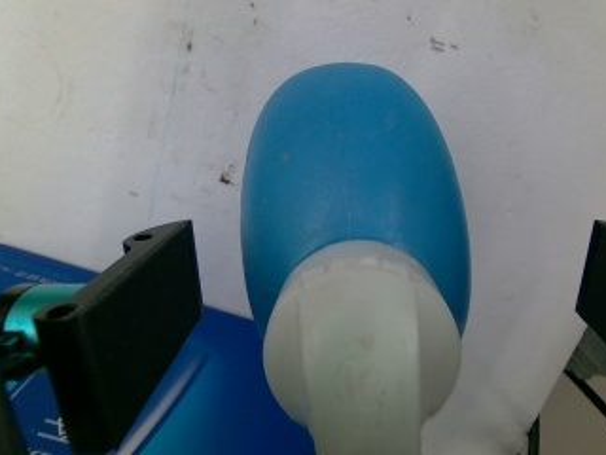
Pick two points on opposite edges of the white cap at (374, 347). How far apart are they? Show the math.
Actual span ≈ 2.6 cm
Endpoints: (264, 347), (459, 347)
Apparent span = 459 - 264 = 195 px
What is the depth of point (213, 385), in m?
0.207
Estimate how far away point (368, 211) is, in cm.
7.9
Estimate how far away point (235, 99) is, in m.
0.236
